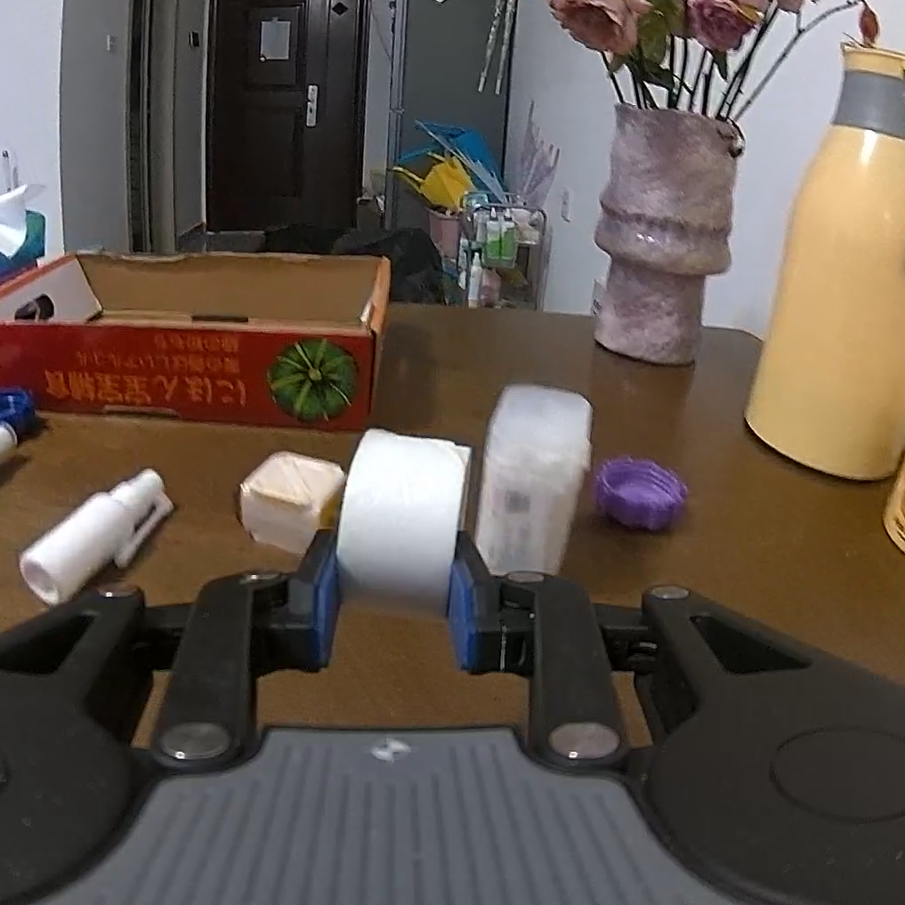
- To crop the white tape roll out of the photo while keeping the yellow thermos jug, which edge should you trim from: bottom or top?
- Bottom
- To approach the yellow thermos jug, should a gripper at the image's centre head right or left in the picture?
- Right
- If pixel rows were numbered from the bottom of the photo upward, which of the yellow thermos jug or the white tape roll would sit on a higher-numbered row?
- The yellow thermos jug
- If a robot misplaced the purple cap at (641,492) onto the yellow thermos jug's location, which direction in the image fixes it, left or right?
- Left
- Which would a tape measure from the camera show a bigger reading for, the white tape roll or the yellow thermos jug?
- The yellow thermos jug
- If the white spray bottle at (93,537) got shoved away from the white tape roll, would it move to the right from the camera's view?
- No
